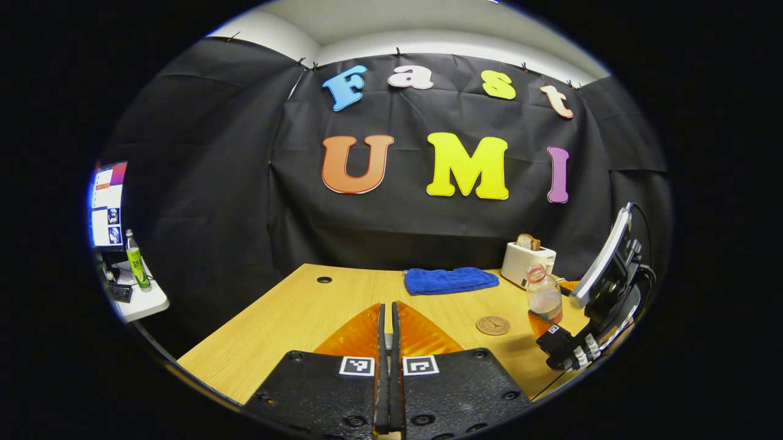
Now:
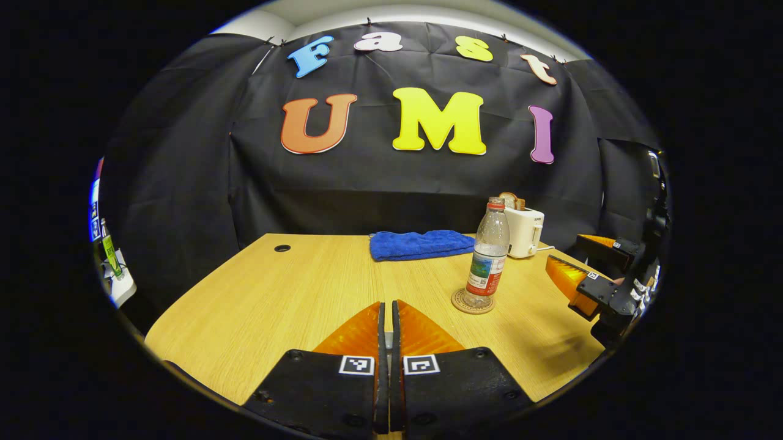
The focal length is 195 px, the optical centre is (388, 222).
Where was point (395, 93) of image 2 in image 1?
[429, 138]
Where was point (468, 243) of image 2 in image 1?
[489, 279]
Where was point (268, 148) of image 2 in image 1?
[309, 183]
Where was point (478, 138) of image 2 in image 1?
[501, 183]
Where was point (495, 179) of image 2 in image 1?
[515, 221]
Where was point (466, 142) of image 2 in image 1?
[491, 188]
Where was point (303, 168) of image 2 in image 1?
[343, 207]
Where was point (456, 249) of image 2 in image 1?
[479, 284]
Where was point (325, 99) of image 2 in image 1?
[364, 138]
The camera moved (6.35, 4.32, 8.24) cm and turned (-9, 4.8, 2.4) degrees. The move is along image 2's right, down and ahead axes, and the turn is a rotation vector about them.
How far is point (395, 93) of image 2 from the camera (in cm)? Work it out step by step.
In image 1: (429, 138)
Lens distortion: too large to triangulate
Depth by eye: about 56.8 cm
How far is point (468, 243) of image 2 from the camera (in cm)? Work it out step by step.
In image 1: (489, 279)
Lens distortion: too large to triangulate
Depth by eye: about 57.1 cm
